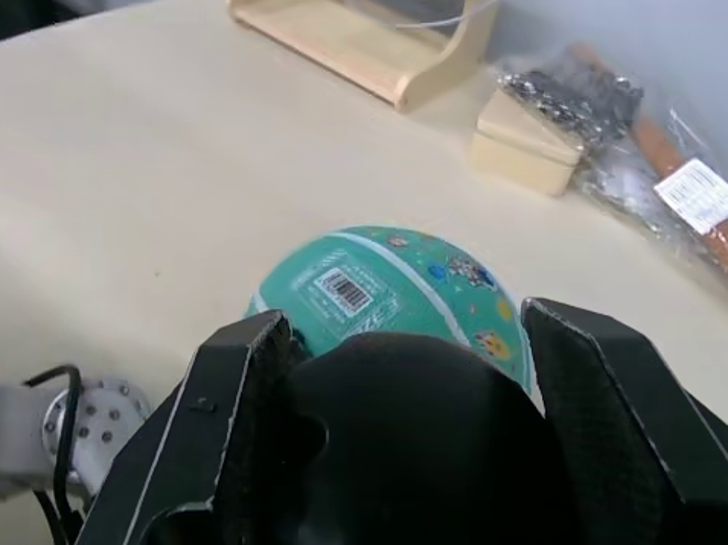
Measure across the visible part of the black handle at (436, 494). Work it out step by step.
Real size ≈ 3.8 cm
Opposite edges: (280, 494), (570, 494)
Size in pixels = 570 - 280 = 290 px
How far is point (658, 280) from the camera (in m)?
0.528
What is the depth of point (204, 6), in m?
0.797
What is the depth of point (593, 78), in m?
0.623
